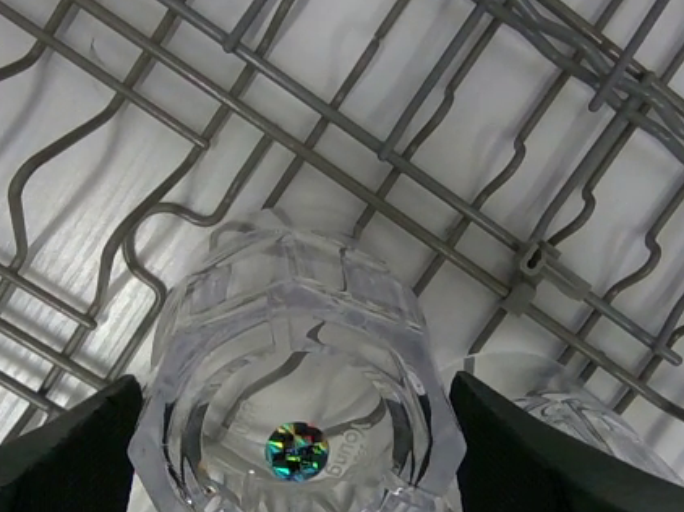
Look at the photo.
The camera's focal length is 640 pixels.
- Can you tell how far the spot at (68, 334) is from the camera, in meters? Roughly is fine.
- 0.20 m.
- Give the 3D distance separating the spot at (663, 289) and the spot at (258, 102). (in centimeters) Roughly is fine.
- 15 cm.
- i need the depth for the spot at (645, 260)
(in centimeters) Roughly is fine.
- 23 cm.
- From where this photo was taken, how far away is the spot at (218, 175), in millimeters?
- 208 mm.
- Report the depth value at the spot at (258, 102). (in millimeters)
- 208 mm.
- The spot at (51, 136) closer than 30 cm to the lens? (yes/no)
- Yes.
